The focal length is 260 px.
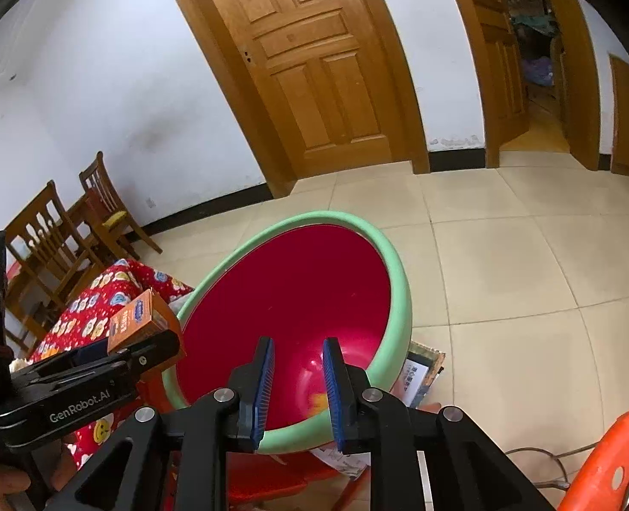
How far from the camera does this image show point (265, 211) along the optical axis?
1.622 metres

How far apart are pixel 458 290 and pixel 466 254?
0.587 ft

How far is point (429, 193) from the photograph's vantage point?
47.75 inches

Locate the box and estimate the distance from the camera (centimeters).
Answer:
(140, 322), 14.7 centimeters

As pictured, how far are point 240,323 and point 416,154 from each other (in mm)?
1351

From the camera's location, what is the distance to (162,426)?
59mm

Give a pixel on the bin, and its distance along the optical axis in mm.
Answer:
(401, 282), 187 mm

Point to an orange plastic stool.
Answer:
[606,467]

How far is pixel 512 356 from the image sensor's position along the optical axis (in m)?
0.538

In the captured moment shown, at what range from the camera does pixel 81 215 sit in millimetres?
1054

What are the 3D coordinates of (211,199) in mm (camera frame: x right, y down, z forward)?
(-749, -419, 1808)

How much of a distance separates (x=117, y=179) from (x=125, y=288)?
84.66 inches

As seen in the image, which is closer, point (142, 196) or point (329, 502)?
point (329, 502)

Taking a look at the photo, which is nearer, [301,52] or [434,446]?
[434,446]

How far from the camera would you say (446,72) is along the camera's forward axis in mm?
954

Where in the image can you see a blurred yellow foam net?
(313,401)

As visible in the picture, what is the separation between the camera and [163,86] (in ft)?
3.987

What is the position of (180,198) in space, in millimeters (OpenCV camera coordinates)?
(-1031, -459, 1847)

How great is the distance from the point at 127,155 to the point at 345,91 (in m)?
1.673

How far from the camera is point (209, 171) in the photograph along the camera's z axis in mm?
1646

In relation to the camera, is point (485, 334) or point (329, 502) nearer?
point (329, 502)
